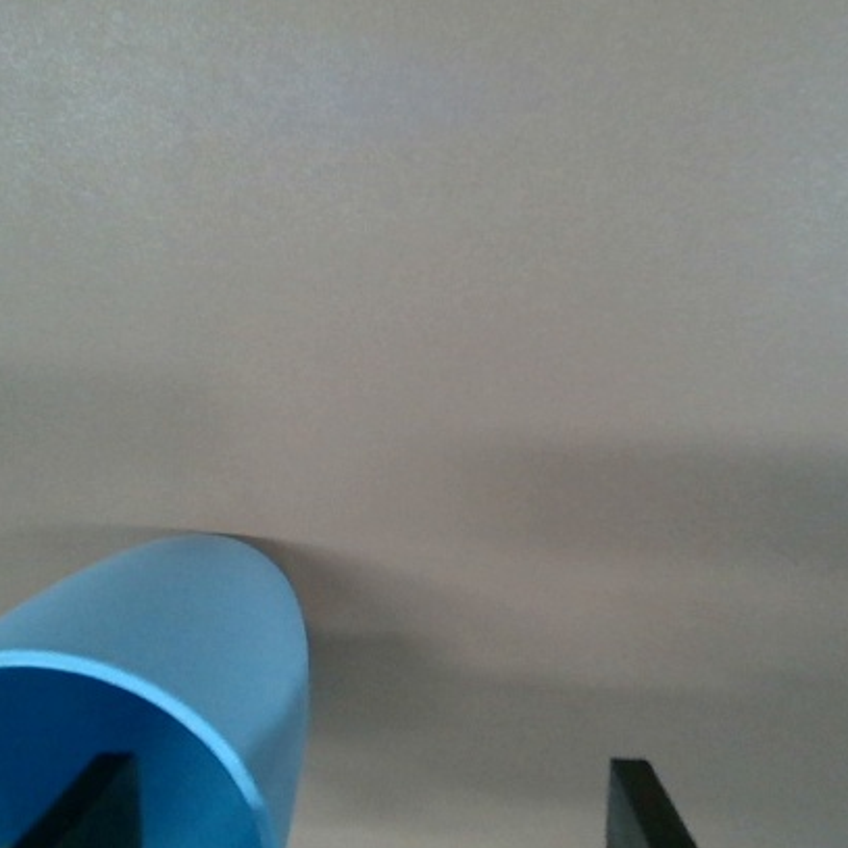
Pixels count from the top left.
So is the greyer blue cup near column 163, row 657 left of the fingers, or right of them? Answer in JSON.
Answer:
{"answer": "left"}
